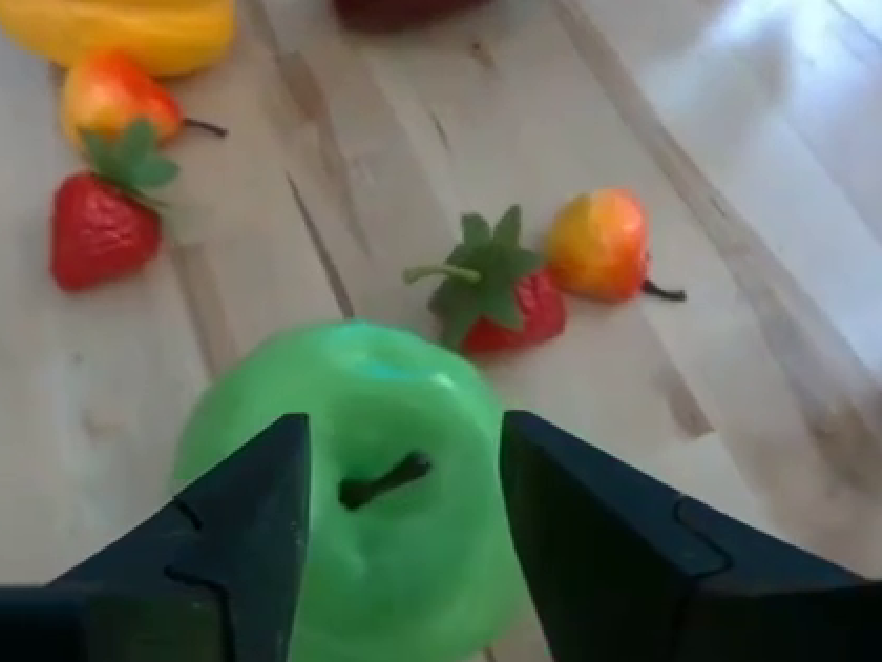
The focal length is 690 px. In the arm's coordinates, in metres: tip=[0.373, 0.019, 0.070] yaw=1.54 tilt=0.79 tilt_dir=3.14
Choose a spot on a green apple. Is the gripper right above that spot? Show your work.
Green apple: at (343, 509)
Where the gripper would land: (417, 469)
Error right in the image ≈ -0.014 m
Error up in the image ≈ -0.005 m
Image right, in the arm's axes = (cos(yaw), sin(yaw)) = (cos(1.54), sin(1.54)) = (0.031, 1.000)
Image up, in the arm's axes = (-sin(yaw), cos(yaw)) = (-1.000, 0.031)
Move = error right × image right + error up × image up = -0.014 × (0.031, 1.000) + (-0.005) × (-1.000, 0.031) = (0.005, -0.014) m
New position = tip + move = (0.373, 0.019) + (0.005, -0.014) = (0.378, 0.005) m
Distance to move = √(0.005² + (-0.014)²) = 0.015 m
Lined up (within 0.02 m)? 0.015 < 0.02, so yes
